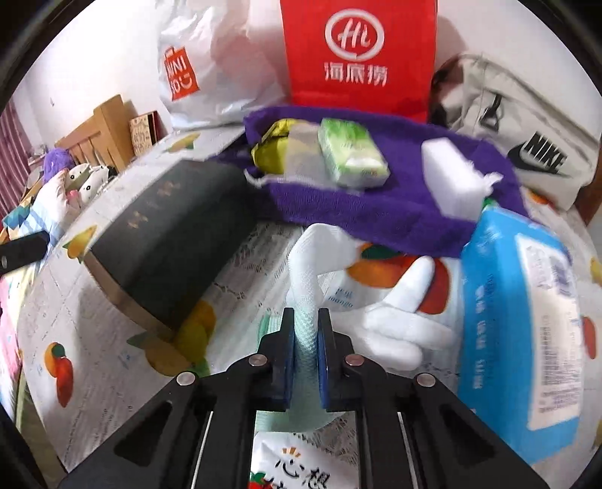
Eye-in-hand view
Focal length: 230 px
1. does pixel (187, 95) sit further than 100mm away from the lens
yes
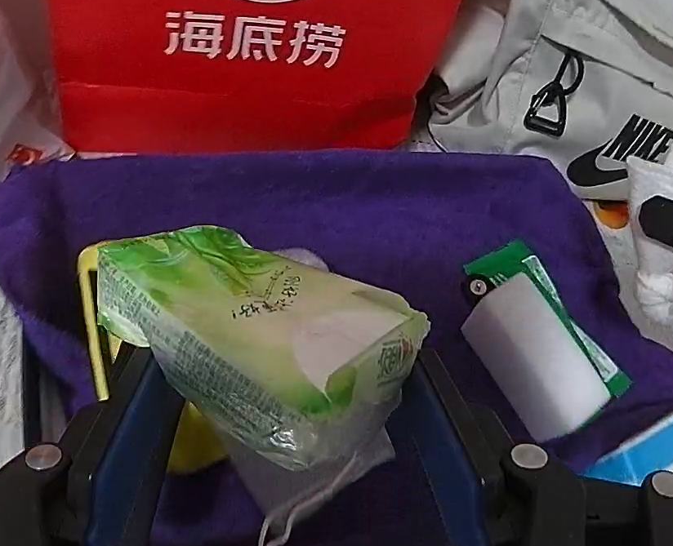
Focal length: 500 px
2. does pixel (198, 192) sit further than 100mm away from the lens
yes
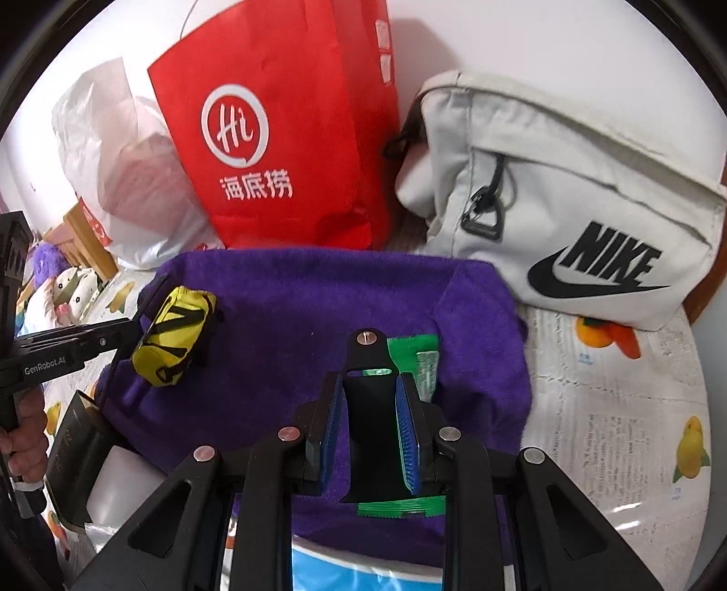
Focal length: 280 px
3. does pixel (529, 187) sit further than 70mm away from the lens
yes
